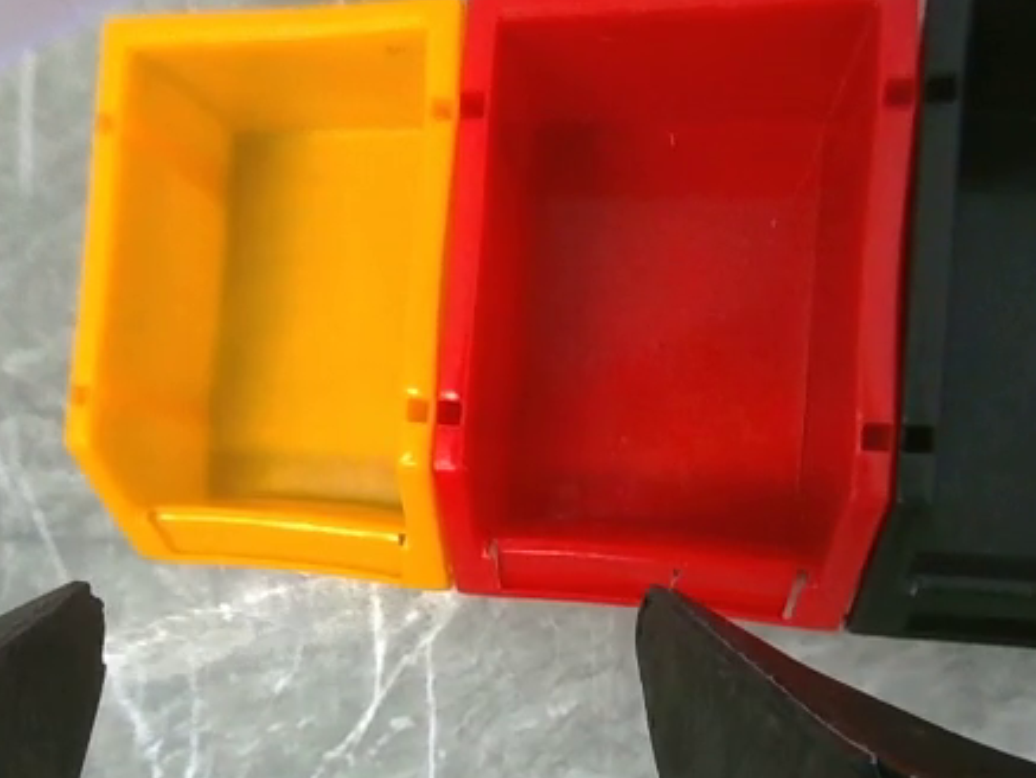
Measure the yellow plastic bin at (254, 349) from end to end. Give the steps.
Actual size ≈ 17.8 cm
Edge pixels: (255, 563), (269, 13)
Size in pixels = √((269 − 255)² + (563 − 13)²) = 550 px
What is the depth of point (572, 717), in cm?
33.2
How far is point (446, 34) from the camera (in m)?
0.270
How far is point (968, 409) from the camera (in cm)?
30.0
